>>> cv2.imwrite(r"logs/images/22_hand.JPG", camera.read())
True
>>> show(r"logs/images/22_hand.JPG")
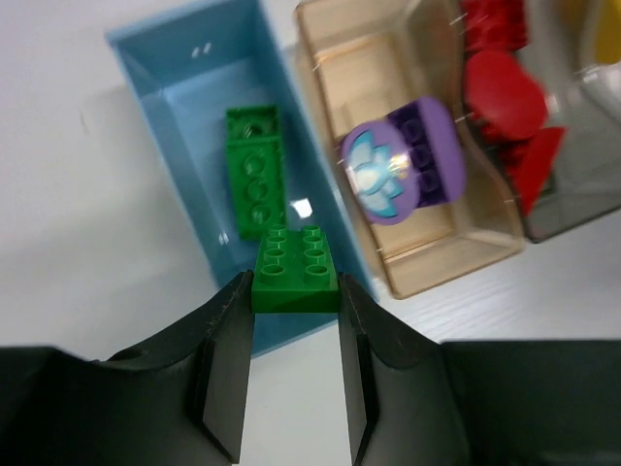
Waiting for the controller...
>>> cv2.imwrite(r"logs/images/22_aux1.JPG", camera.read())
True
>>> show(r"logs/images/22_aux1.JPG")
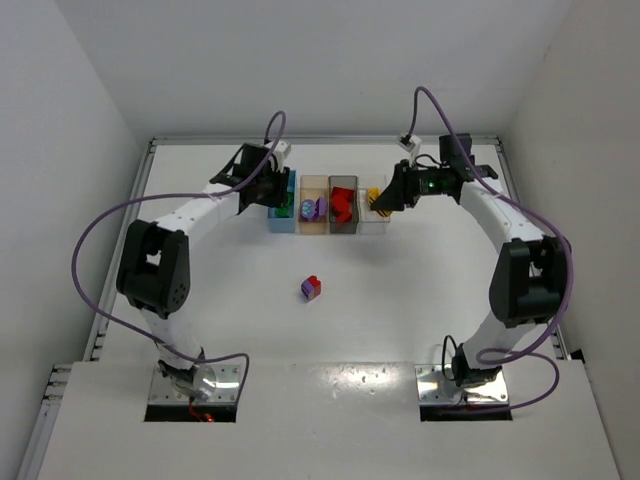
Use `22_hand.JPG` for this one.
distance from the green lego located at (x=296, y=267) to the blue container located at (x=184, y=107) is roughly 0.153 meters
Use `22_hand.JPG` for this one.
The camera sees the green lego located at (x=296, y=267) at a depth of 0.149 meters.
